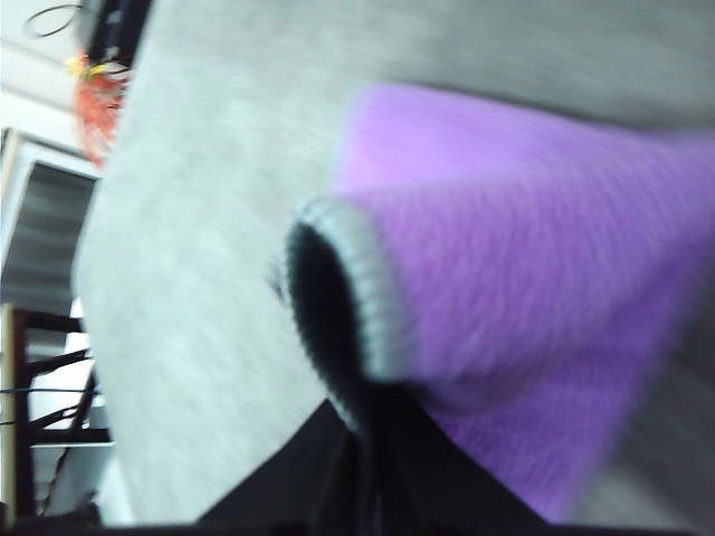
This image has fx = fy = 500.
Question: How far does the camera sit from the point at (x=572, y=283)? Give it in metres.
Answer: 0.118 m.

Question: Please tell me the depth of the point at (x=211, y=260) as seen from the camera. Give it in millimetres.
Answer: About 354 mm from the camera.

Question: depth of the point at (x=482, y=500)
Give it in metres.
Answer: Maybe 0.072 m.

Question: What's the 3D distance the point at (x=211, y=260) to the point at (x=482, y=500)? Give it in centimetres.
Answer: Estimated: 31.1 cm.

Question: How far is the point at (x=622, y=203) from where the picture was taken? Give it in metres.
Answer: Somewhere near 0.124 m.

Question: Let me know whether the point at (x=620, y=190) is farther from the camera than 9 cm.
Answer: Yes.

